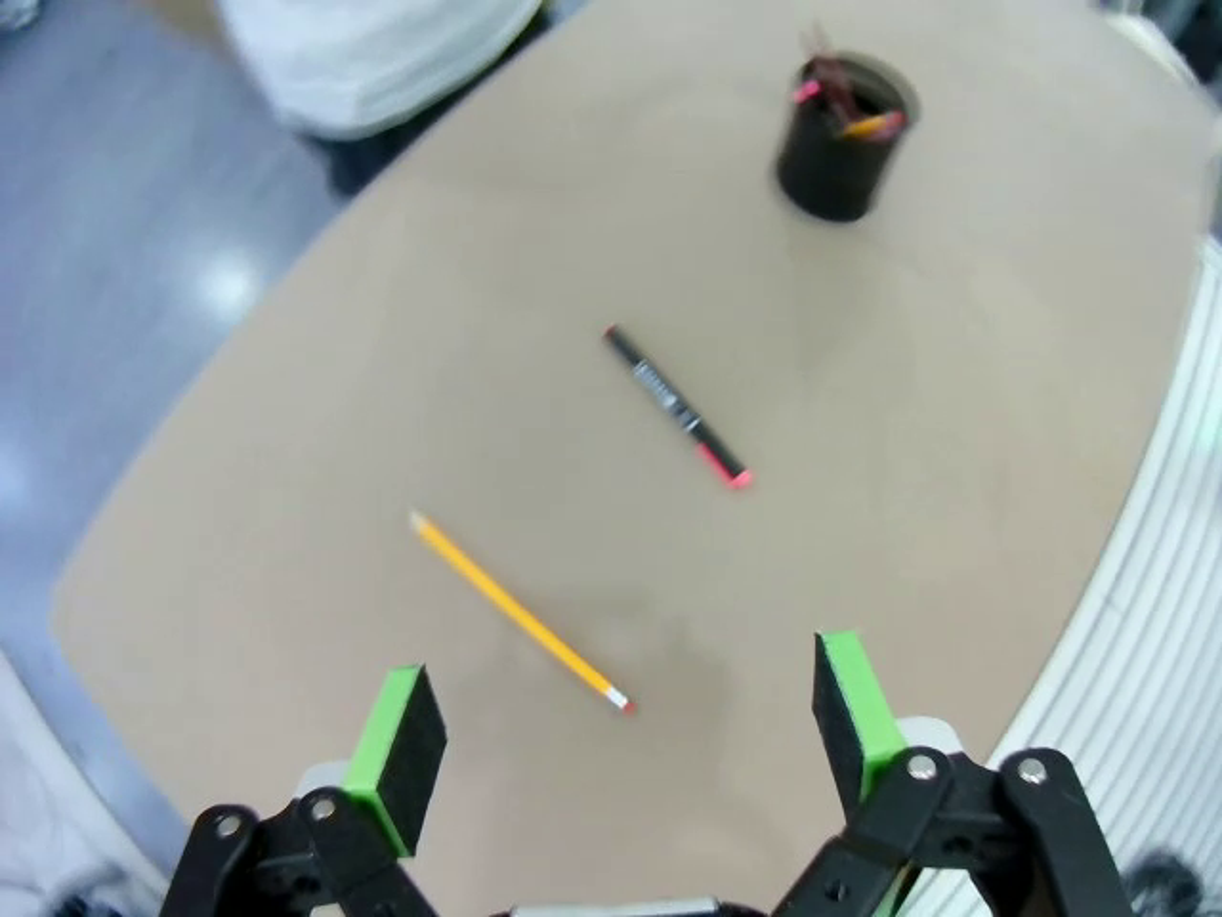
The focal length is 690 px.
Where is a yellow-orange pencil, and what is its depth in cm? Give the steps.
Location: (426, 530)
Edge pixels: (411, 518), (630, 712)
Span in the image = √((630 − 411)² + (712 − 518)²) = 293 px
True span ≈ 18.1 cm
Distance from the camera = focal length × true span ÷ span in the image = 690 × 18.1 ÷ 293 = 42.6 cm
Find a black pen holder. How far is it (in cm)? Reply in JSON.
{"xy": [829, 172], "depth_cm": 42.3}
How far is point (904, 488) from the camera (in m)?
0.426
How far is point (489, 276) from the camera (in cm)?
46.9
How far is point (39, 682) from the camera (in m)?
1.329
